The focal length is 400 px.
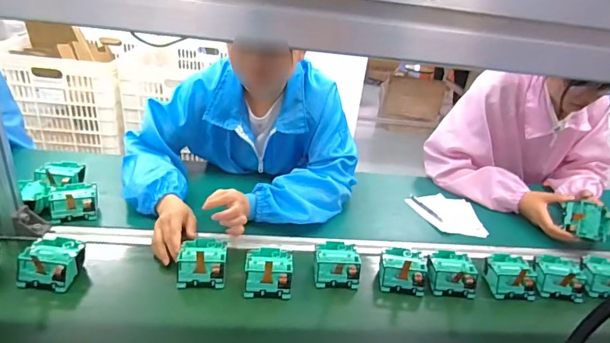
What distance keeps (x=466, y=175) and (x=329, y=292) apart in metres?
0.50

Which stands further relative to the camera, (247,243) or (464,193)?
(464,193)

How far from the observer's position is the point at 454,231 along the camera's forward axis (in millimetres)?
821

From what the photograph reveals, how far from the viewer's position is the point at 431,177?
1026mm

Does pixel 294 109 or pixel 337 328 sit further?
pixel 294 109

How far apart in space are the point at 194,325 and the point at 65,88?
124.7 centimetres

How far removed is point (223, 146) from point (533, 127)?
0.73m

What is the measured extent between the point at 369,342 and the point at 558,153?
0.77 metres

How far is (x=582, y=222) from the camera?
78.5cm

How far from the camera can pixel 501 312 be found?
25.46 inches

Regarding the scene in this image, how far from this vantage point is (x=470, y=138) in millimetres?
998

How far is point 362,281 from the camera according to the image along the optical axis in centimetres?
68.0

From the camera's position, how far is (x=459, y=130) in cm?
102.4

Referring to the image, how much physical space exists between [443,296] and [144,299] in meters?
0.48

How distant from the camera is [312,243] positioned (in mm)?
715

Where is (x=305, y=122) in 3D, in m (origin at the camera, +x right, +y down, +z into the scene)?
(0.000, -0.102, 0.838)

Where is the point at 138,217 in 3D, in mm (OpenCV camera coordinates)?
(-329, 90, 798)

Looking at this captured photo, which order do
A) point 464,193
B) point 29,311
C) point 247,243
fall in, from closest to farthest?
point 29,311, point 247,243, point 464,193

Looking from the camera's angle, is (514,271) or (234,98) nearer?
(514,271)

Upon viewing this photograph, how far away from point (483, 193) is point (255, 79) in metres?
0.58

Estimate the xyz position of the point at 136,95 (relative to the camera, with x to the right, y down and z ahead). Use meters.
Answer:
(-0.630, -0.283, 1.520)

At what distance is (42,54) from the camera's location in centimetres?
150.8

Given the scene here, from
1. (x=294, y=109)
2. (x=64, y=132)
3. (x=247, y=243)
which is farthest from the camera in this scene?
(x=64, y=132)
